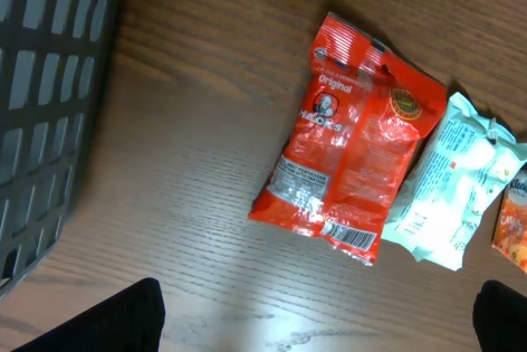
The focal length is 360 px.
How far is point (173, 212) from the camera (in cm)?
29.9
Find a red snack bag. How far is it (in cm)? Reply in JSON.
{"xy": [372, 110], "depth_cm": 25.9}
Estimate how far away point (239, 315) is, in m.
0.324
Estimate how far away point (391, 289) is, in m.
0.331
